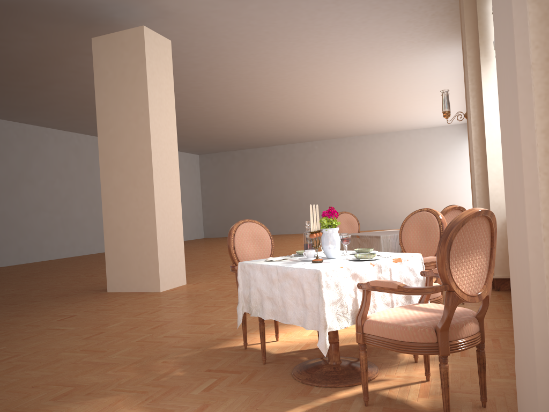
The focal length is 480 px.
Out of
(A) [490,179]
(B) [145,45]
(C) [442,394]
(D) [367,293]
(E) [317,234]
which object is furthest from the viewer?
(B) [145,45]

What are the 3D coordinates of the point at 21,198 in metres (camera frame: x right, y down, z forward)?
(-7.15, -0.37, 13.44)

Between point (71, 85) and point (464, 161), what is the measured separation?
1448 centimetres

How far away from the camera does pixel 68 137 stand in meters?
15.2

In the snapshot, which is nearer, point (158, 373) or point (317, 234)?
point (317, 234)

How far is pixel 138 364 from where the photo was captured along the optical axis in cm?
322

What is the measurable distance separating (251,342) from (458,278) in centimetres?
196

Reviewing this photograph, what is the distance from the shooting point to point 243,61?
9.43 metres

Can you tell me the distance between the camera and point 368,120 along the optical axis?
16629 mm

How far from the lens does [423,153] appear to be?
62.8 feet

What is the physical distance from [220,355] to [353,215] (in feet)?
10.5

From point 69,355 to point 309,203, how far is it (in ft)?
58.1

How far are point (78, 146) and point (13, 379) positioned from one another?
13.7 meters

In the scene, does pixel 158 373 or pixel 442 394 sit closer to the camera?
pixel 442 394

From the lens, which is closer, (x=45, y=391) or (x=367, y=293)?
(x=367, y=293)

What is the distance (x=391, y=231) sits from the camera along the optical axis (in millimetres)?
5322

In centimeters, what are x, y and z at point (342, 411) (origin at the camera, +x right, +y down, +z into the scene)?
(32, 95, 226)

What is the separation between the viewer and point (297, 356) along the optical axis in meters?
3.17

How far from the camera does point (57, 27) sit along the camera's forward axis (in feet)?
23.8

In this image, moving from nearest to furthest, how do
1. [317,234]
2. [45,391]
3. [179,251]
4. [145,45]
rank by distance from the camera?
[317,234] → [45,391] → [145,45] → [179,251]

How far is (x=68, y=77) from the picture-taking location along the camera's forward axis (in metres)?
9.71

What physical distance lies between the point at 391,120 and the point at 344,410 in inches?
622

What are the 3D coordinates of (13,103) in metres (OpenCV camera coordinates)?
(-6.26, -2.60, 11.40)
